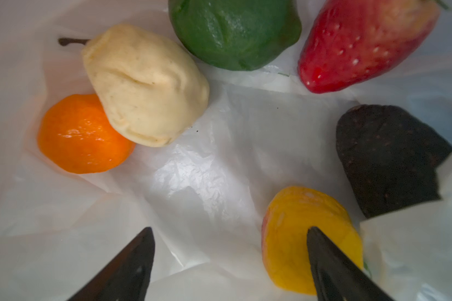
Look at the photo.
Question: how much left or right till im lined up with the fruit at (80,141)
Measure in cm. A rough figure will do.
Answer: 11 cm left

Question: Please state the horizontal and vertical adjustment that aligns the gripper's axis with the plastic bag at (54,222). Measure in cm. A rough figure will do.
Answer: 19 cm left; 8 cm down

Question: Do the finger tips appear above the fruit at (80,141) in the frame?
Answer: no

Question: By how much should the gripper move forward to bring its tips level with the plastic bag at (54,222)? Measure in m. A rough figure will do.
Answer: 0.08 m

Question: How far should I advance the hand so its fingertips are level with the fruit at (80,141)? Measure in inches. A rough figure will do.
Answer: 2 in

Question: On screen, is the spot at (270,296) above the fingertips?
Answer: no

